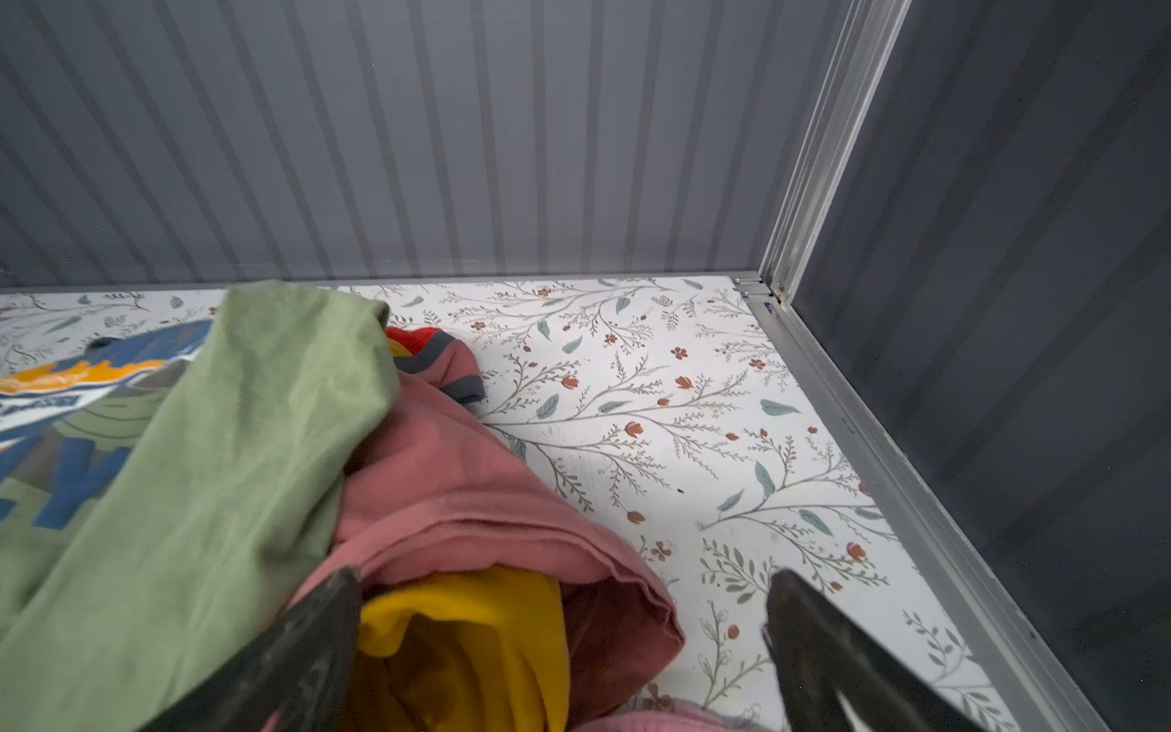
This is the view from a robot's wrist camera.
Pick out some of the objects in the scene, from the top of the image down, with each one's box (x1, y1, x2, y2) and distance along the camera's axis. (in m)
green cloth: [0, 283, 398, 732]; 0.132 m
pink cloth: [295, 373, 684, 724]; 0.167 m

